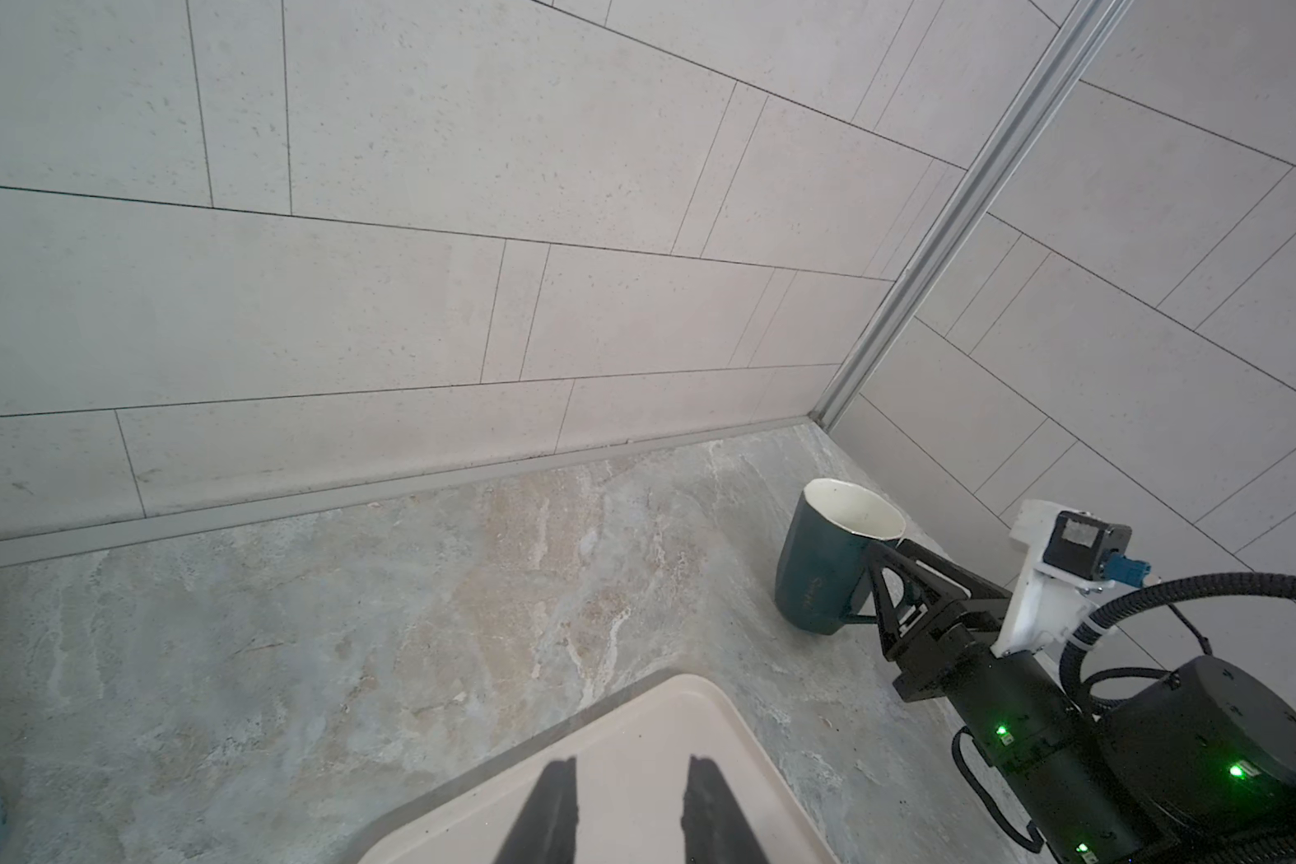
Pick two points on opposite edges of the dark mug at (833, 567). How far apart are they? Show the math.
Actual span ~ 12.5 cm
Edge pixels: (813, 631), (861, 486)
Apparent span = sqrt((861 - 813)**2 + (631 - 486)**2) = 153 px
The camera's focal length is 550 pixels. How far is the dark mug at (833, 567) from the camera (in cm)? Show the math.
Distance from the camera = focal length * actual span / apparent span = 550 * 12.5 / 153 = 44.9 cm
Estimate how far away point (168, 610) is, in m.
0.337
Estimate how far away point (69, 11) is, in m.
0.234
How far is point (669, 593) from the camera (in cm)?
48.4
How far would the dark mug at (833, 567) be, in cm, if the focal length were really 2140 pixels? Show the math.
Distance from the camera = focal length * actual span / apparent span = 2140 * 12.5 / 153 = 174.8 cm
